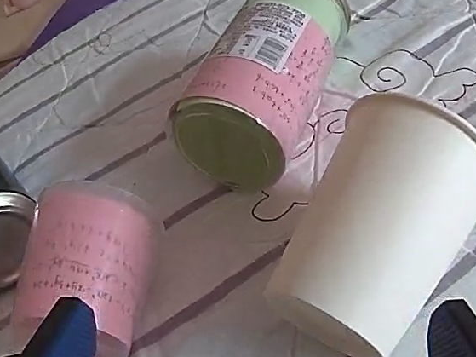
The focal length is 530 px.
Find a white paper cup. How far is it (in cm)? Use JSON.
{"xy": [408, 181], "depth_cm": 18.3}
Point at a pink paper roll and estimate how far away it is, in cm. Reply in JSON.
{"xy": [91, 246], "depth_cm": 22.1}
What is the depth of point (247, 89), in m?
0.251
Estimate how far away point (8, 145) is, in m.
0.386
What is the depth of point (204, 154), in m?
0.279
